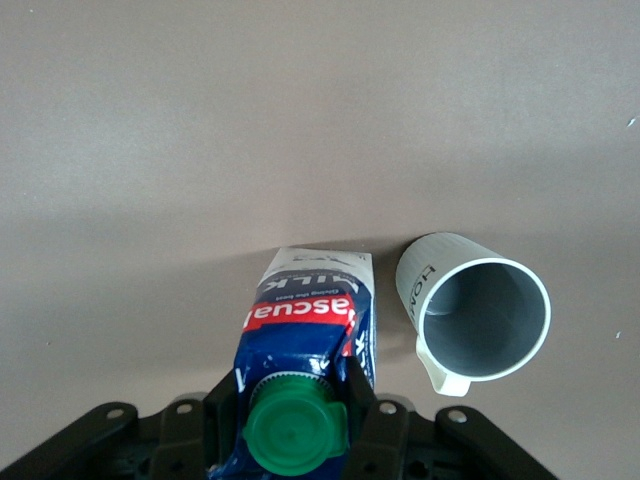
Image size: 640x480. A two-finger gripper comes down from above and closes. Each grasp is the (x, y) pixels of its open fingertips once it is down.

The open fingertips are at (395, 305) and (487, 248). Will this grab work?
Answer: Yes

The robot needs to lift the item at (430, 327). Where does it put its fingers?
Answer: [[396, 305], [488, 251]]

